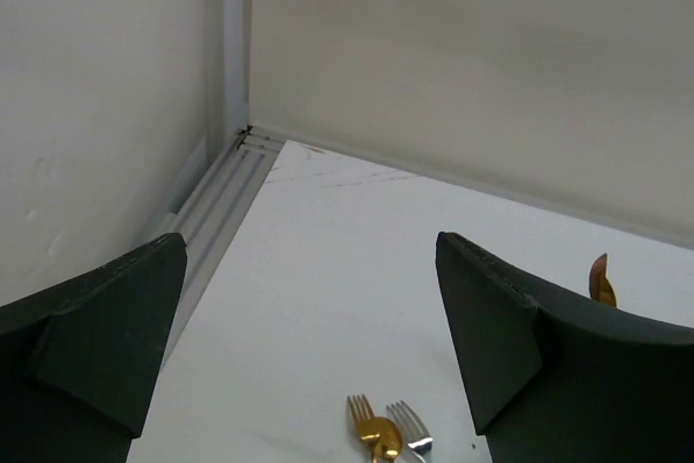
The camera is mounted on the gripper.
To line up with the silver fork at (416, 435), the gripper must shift right.
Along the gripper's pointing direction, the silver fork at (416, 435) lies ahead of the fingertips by 0.8 in.
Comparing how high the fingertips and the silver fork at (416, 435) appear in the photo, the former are higher.
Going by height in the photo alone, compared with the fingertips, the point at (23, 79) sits higher.
